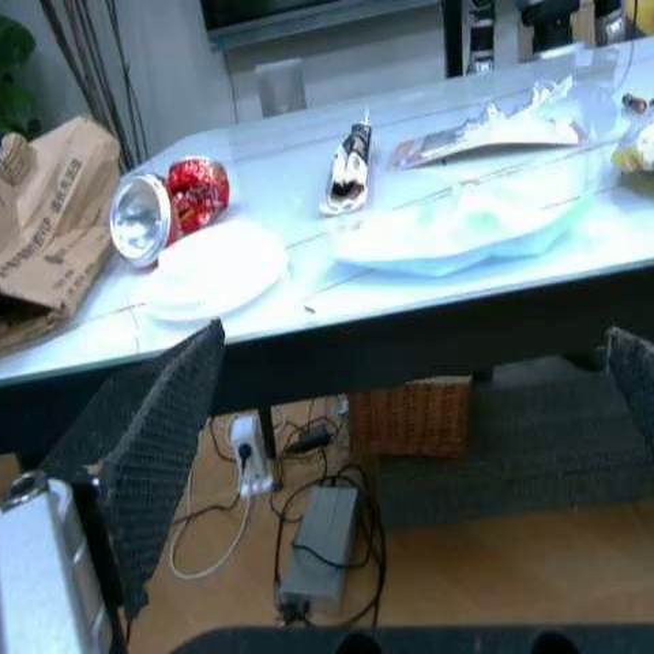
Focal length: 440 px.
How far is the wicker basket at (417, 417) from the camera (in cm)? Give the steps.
Real size: about 29.5 cm
Edges: (349, 417), (468, 417)
Size in the image = 468 - 349 = 119 px
Depth = focal length * real size / size in the image = 440 * 29.5 / 119 = 109.1 cm
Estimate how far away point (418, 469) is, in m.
1.12
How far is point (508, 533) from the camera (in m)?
1.09
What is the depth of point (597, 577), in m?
0.98
